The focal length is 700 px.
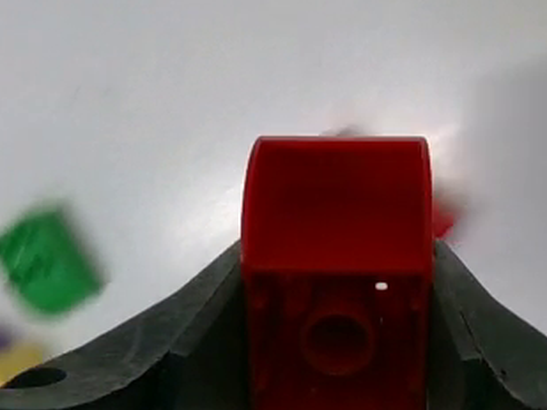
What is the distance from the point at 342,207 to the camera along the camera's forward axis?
0.129m

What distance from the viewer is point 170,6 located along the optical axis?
0.310m

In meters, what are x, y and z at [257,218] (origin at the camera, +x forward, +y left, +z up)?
(0.128, 0.002, -0.002)

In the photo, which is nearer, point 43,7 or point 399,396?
point 399,396

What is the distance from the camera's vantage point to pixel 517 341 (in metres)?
0.087

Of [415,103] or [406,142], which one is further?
[415,103]

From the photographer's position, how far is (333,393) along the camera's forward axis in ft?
0.417

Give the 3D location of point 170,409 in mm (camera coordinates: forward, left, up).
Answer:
(80, 11, -22)

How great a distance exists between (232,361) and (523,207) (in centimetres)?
18.6

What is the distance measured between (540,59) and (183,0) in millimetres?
155

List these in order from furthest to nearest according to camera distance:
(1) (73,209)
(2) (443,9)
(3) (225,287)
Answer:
(1) (73,209) → (2) (443,9) → (3) (225,287)

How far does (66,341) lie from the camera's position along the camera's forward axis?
0.360 meters

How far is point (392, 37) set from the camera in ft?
0.900

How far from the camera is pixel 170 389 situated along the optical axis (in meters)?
0.081

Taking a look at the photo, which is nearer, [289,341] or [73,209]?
[289,341]

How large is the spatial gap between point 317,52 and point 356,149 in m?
0.165

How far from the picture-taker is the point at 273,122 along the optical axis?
0.984 feet

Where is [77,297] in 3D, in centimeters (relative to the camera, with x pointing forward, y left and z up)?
(34.2, 9.0, -4.3)

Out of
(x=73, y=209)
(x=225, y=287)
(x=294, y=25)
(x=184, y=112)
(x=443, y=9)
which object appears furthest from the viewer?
(x=73, y=209)

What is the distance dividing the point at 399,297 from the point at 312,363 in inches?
0.75

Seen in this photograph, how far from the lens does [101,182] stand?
1.108 ft

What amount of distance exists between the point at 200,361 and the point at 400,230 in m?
0.047

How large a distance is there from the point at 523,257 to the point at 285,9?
141 millimetres
